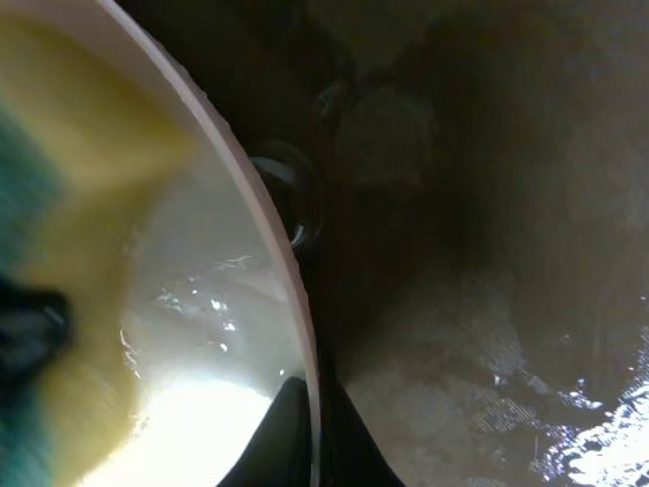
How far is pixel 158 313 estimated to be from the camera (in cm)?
9.9

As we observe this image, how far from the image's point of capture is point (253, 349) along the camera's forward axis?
0.312ft

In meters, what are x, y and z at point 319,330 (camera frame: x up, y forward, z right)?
(-0.019, 0.096, -0.001)

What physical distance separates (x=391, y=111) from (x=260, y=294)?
0.044 meters

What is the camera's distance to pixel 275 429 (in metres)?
0.070

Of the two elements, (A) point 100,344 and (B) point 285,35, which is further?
(A) point 100,344

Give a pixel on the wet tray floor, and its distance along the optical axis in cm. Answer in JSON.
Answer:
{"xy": [533, 272], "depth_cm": 8.0}

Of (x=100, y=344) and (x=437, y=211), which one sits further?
(x=100, y=344)

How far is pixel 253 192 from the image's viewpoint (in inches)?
3.34

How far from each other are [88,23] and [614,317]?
0.111 metres

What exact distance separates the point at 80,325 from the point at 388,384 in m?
0.072

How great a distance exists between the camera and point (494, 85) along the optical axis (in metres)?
0.072

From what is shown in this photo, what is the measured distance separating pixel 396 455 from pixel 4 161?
4.24 inches

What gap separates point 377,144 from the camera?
80 mm

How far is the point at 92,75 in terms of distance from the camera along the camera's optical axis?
0.083 m

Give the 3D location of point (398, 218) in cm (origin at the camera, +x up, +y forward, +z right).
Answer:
(0.5, 8.4, 1.4)

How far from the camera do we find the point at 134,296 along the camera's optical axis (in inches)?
3.91

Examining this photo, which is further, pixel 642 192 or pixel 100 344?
pixel 100 344
